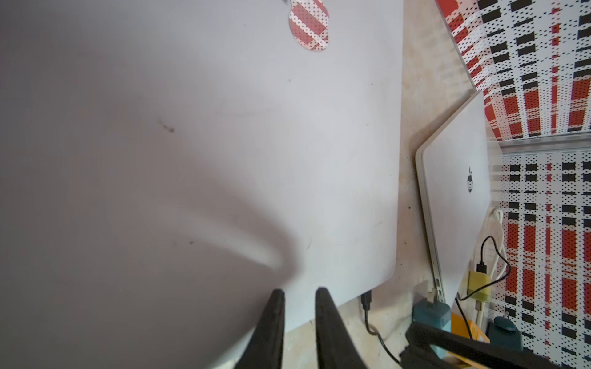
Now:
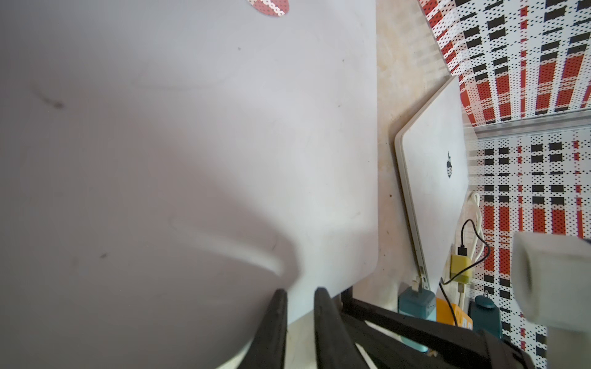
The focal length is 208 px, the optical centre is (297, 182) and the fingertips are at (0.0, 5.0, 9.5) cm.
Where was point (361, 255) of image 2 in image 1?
[379, 262]
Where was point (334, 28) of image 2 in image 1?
[366, 56]
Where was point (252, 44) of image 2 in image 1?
[300, 74]
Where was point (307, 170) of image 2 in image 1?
[336, 182]
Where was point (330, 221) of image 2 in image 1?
[353, 229]
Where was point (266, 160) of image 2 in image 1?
[304, 173]
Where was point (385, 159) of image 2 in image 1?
[406, 172]
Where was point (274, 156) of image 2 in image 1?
[311, 169]
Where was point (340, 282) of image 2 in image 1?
[357, 287]
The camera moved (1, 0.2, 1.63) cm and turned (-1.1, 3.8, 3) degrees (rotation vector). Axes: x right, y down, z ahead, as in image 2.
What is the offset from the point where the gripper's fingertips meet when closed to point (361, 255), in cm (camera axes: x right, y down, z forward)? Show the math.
Same point in image 1: (379, 262)
Lens distortion: small
With the camera's turn undone = (379, 262) rotated by (1.1, -3.8, -3) degrees = (367, 252)
Parallax in x = 367 − 361 = 6 px, too small to triangulate
Depth by eye ≈ 14.4 cm
Right of the camera ≈ 4.4 cm
Down from the camera ≈ 4.8 cm
Offset = (right, down, depth) − fingertips = (4.4, 4.8, 14.4) − (0.0, 5.0, 9.5) = (4.4, -0.2, 4.9) cm
Between the fingers? no
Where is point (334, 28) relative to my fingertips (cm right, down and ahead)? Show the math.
Same point in image 1: (366, 56)
Lens distortion: small
With the camera's turn undone = (366, 56) rotated by (1.1, -3.8, -3) degrees = (345, 50)
Parallax in y = 50 − 28 = 22 px
Pixels from centre = 50 − 182 = -132 px
Depth = (focal length × move down − pixels from centre × move ahead) ÷ parallax = (208 × 0.2 − (-132) × 1.63) ÷ 22 = (41.6 − (-215.16)) ÷ 22 = 256.76 ÷ 22 = 11.7 cm
Right of the camera ≈ 2.1 cm
Down from the camera ≈ -8.2 cm
Offset = (right, down, depth) − fingertips = (2.1, -8.2, 11.7) − (0.0, 5.0, 9.5) = (2.1, -13.2, 2.2) cm
Between the fingers? no
